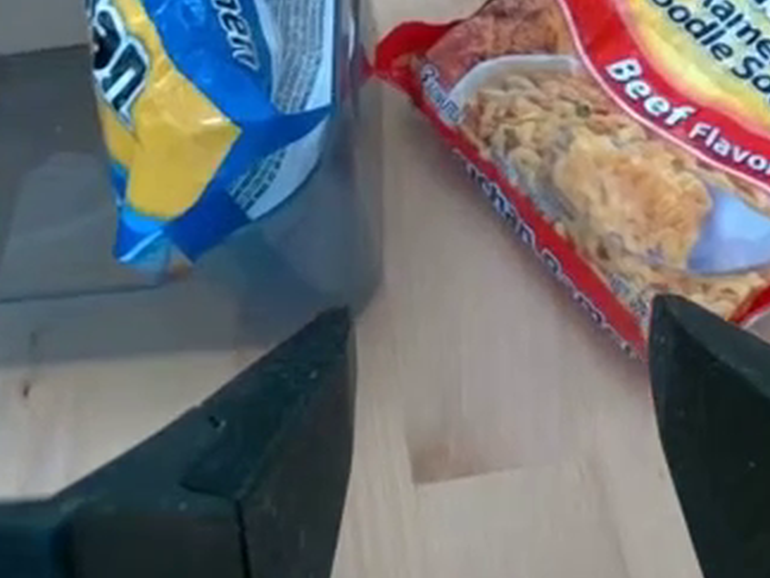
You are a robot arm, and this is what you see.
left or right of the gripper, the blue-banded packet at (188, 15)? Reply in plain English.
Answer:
Relative to the gripper, the blue-banded packet at (188, 15) is on the left.
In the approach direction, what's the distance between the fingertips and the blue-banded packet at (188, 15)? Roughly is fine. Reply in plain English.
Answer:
In the gripper's forward direction, the gap from the tips to the blue-banded packet at (188, 15) measures 51 millimeters.
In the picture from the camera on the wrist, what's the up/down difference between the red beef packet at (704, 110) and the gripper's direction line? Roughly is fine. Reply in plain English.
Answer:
The end-effector-frame vertical offset from the gripper line to the red beef packet at (704, 110) comes out to 10 millimeters up.
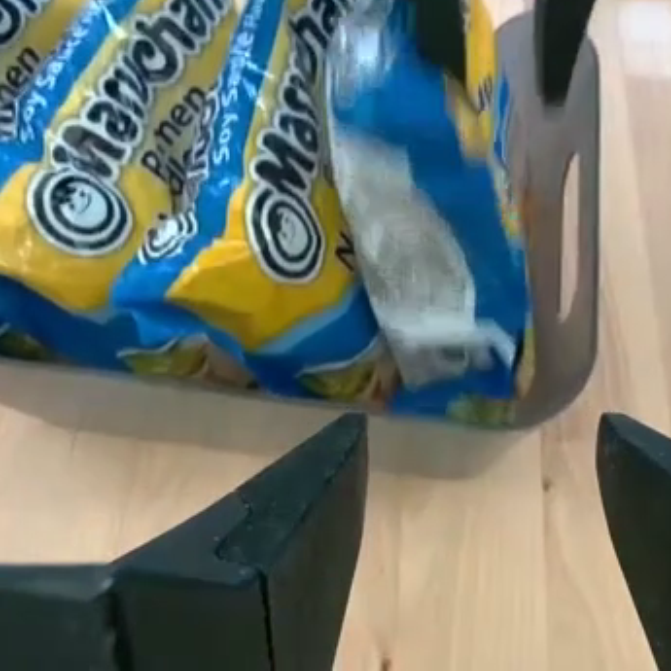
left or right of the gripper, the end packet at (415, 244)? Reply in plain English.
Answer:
Relative to the gripper, the end packet at (415, 244) is on the left.
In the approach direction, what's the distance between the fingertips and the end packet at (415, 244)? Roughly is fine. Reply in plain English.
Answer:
In the gripper's forward direction, the gap from the tips to the end packet at (415, 244) measures 29 millimeters.
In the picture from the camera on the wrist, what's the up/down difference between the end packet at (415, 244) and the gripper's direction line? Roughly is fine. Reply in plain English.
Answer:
The end-effector-frame vertical offset from the gripper line to the end packet at (415, 244) comes out to 28 millimeters up.
